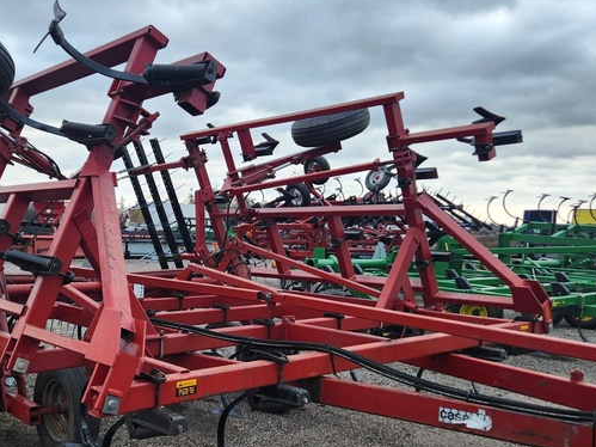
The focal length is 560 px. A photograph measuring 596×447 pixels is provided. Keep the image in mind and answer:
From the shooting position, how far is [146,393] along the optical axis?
208 cm

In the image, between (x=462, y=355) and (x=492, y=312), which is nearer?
(x=462, y=355)

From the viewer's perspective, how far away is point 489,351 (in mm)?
3420

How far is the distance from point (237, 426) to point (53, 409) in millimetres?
1399

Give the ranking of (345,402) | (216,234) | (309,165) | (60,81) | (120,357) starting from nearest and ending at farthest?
(120,357), (345,402), (60,81), (216,234), (309,165)

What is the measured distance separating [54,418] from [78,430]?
1.25 feet

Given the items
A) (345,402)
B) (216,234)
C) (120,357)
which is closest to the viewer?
(120,357)

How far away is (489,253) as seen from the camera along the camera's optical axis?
4287 millimetres

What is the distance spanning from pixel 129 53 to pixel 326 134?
298cm

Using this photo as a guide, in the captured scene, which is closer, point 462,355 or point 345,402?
point 345,402

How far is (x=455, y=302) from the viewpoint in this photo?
4.71 metres

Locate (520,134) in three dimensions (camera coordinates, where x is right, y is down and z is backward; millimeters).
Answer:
(1664, -657, -4562)

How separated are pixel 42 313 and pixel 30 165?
1.86 meters

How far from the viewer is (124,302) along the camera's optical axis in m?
2.33

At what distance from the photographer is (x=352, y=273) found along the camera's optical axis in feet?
18.9

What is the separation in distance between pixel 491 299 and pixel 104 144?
3.14 metres

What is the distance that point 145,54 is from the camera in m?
3.28

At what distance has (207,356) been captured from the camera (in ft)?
10.1

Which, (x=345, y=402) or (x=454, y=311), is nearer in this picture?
(x=345, y=402)

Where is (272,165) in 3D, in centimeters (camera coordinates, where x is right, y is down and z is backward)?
(-28, -61, -610)

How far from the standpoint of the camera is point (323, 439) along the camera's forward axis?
12.6ft

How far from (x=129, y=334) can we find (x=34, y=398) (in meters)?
1.51

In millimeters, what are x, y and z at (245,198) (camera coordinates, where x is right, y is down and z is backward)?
(-579, -260, -6086)
